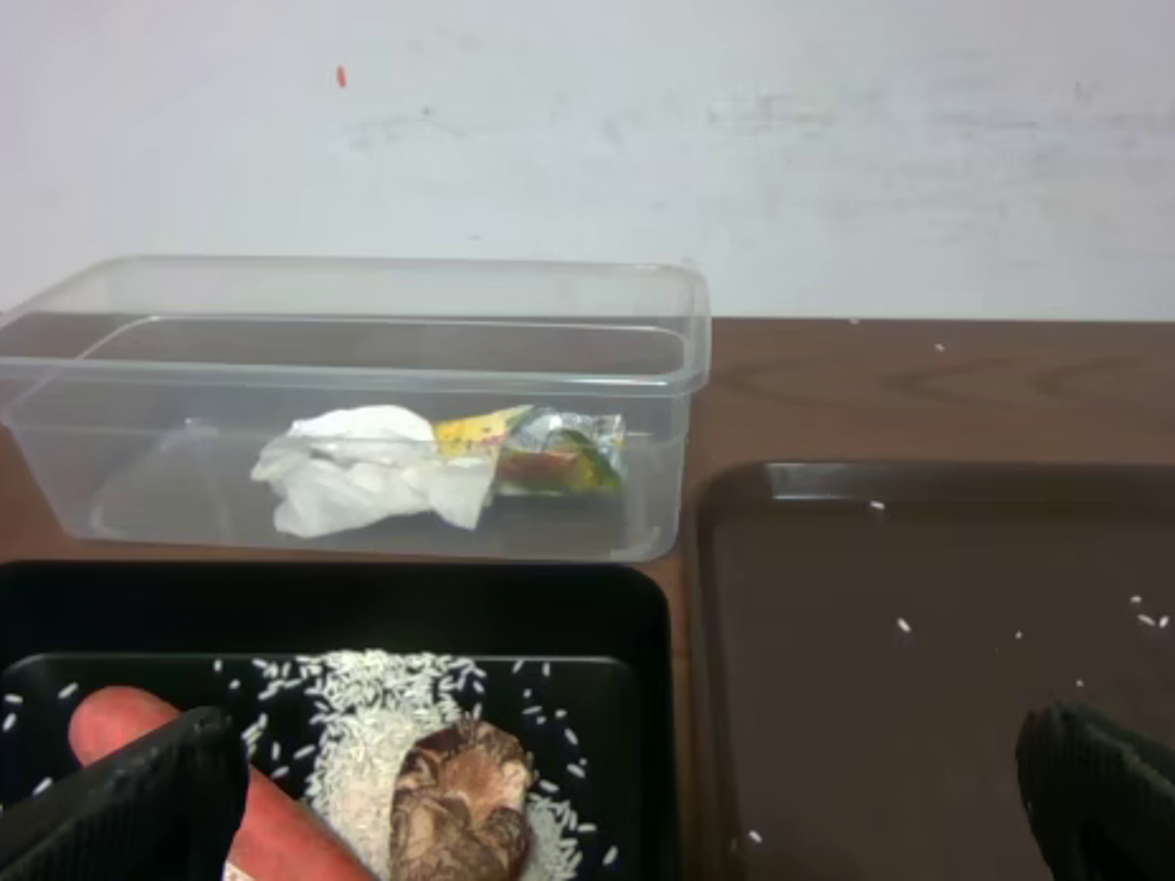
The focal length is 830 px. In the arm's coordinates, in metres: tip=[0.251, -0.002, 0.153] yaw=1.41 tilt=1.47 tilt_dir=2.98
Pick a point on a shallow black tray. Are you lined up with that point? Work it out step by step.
Shallow black tray: pixel (31, 629)
Spot straight below the gripper: below the image
Gap right in the image ≈ -0.232 m
Gap up in the image ≈ 0.169 m
Image right, in the arm's axes = (cos(yaw), sin(yaw)) = (cos(1.41), sin(1.41)) = (0.160, 0.987)
Image up, in the arm's axes = (-sin(yaw), cos(yaw)) = (-0.987, 0.160)
Move = gap right · image right + gap up · image up = -0.232 · (0.160, 0.987) + 0.169 · (-0.987, 0.160) = (-0.204, -0.202) m
Target = tip + move = (0.251, -0.002) + (-0.204, -0.202) = (0.047, -0.204) m
Distance to move = √((-0.204)² + (-0.202)²) = 0.287 m
Lined up (within 0.02 m)? 0.287 ≥ 0.02, so no
